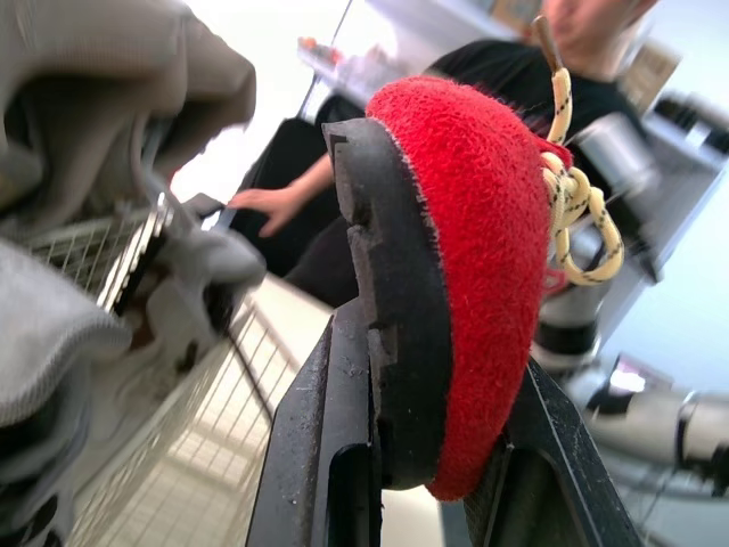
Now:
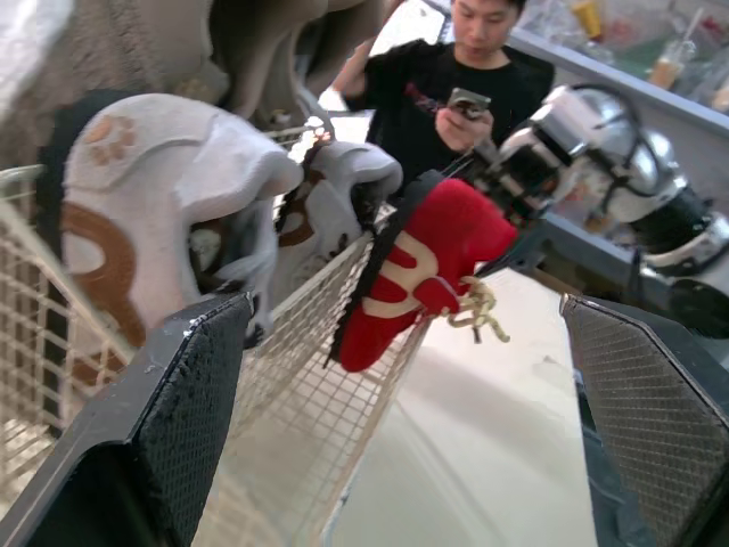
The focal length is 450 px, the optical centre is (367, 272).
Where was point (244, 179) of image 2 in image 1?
[33, 378]
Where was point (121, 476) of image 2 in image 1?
on the gripper
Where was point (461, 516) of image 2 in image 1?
out of view
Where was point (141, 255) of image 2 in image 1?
out of view
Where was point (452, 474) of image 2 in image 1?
out of view
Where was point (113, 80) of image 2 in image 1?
out of view
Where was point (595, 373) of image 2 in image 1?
on the gripper
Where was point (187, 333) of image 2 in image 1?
on the gripper
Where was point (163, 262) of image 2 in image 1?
out of view
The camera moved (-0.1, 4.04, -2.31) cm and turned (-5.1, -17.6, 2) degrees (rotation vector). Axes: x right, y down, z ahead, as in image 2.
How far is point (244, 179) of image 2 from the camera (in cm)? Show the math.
Same point in image 1: (33, 378)
Lens distortion: small
Corrected for the turn = (33, 378) rotated by (5.1, 17.6, -2) degrees = (218, 331)
Shift in y = 331 − 179 = 152 px
Pixels from centre = 331 − 272 = 59 px
Depth = (focal length × move down − pixels from centre × move ahead) ÷ shift = (450 × 4.04 − 59 × (-2.31)) ÷ 152 = (1818 − (-136.29)) ÷ 152 = 1954.29 ÷ 152 = 12.9 cm
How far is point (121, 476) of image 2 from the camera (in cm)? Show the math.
Same point in image 1: it moves with the camera, so can't triangulate
Depth by eye ≈ 5.6 cm
